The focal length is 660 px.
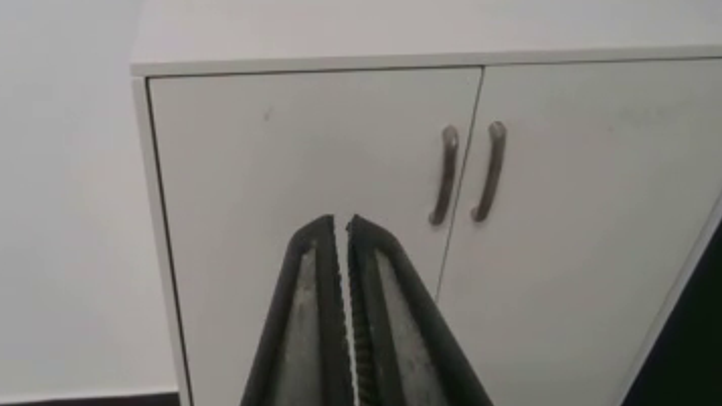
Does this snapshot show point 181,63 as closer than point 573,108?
Yes

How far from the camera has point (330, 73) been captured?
0.43 m

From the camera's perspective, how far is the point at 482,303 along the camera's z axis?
59.5 centimetres

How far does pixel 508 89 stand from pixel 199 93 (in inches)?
8.19

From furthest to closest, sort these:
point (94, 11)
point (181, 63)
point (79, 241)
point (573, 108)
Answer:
1. point (79, 241)
2. point (94, 11)
3. point (573, 108)
4. point (181, 63)

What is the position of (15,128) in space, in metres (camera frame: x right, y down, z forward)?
(-0.366, -0.080, 0.674)

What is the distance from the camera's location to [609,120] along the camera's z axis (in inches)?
19.87

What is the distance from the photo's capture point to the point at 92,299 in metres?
0.83

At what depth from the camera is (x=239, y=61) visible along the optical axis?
411mm

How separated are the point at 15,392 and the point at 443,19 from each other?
0.80 metres

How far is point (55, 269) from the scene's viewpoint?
78.7 cm

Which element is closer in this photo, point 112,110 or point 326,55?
point 326,55

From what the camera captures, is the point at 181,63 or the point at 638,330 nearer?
the point at 181,63

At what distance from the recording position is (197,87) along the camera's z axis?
0.41 m

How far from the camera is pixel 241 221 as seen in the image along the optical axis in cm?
48.2

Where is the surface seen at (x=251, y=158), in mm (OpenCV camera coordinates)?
(-76, -30, 455)

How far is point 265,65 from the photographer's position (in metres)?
0.42

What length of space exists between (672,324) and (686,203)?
326mm

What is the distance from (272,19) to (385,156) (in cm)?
12.3

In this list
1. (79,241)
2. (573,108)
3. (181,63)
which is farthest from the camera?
(79,241)

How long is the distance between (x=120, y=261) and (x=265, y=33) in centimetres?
46.3

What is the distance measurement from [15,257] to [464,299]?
541 millimetres

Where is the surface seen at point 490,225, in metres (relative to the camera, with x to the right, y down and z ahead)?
(0.100, 0.019, 0.541)
